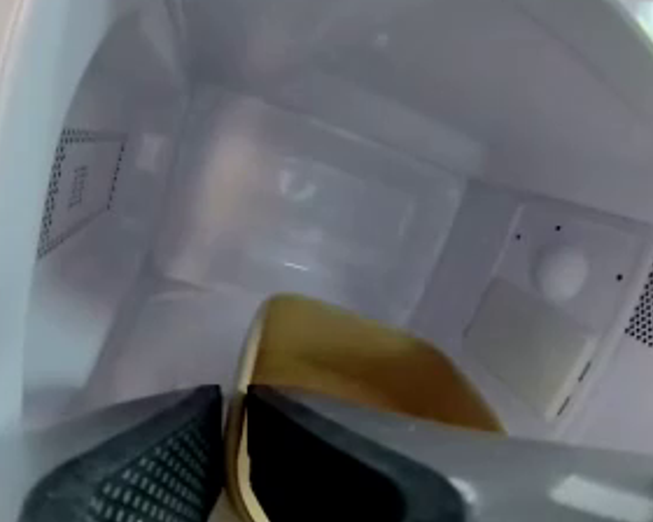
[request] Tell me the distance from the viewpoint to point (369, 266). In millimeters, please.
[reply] It's about 362 mm away.
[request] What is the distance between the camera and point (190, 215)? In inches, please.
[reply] About 11.6 in from the camera.
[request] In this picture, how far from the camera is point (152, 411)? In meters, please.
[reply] That's 0.085 m.
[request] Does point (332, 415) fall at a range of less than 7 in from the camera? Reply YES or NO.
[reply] YES
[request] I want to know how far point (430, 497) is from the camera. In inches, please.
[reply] 2.4 in, roughly.
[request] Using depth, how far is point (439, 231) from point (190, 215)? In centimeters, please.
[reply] About 24.9 cm, straight-line.
